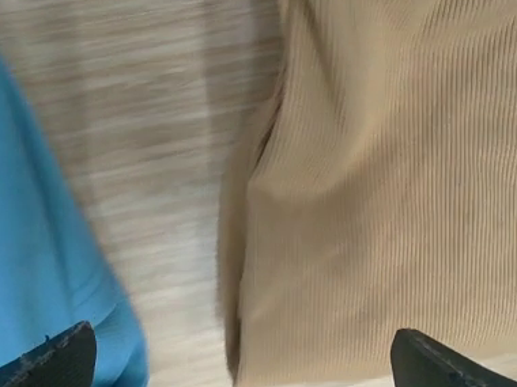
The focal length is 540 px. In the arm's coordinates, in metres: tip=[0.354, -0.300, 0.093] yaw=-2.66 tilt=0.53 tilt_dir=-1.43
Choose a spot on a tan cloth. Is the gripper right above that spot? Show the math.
Tan cloth: at (431, 177)
Going straight down, the gripper lands at: (212, 244)
Offset right in the picture: about 0.075 m
Offset up in the picture: about 0.032 m
Picture right, in the arm's axes = (cos(yaw), sin(yaw)) = (cos(-2.66), sin(-2.66)) = (-0.886, -0.463)
Picture up, in the arm's axes = (-sin(yaw), cos(yaw)) = (0.463, -0.886)
Move = offset right * picture right + offset up * picture up = 0.075 * (-0.886, -0.463) + 0.032 * (0.463, -0.886) = (-0.052, -0.063) m
Target = tip + move = (0.354, -0.300) + (-0.052, -0.063) = (0.302, -0.363) m
Distance to move = sqrt((-0.052)^2 + (-0.063)^2) = 0.082 m
Lined up (within 0.02 m)? 0.082 >= 0.02, so no
